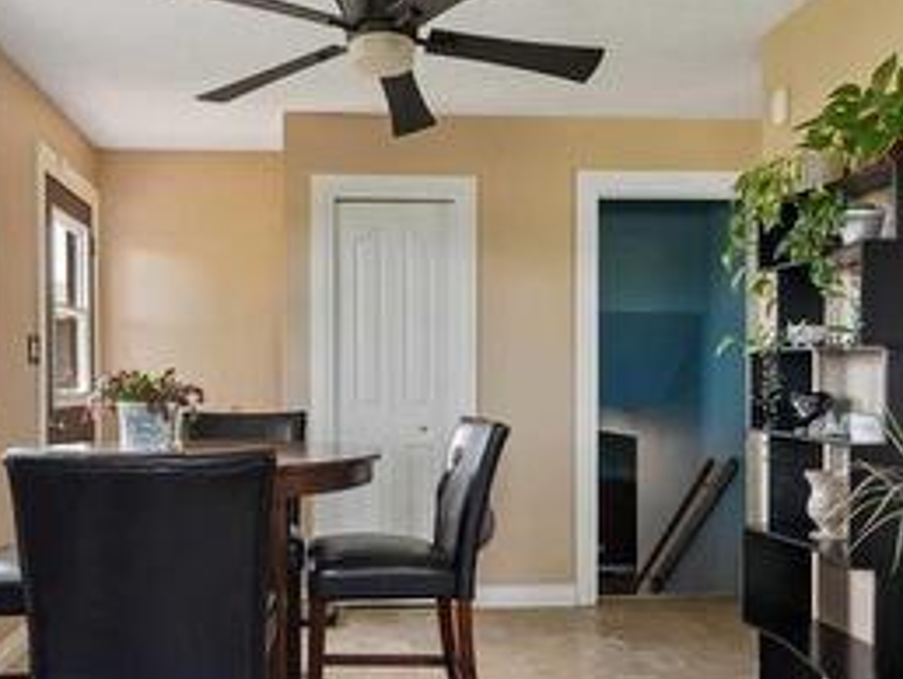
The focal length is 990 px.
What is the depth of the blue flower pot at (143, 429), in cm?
276.2
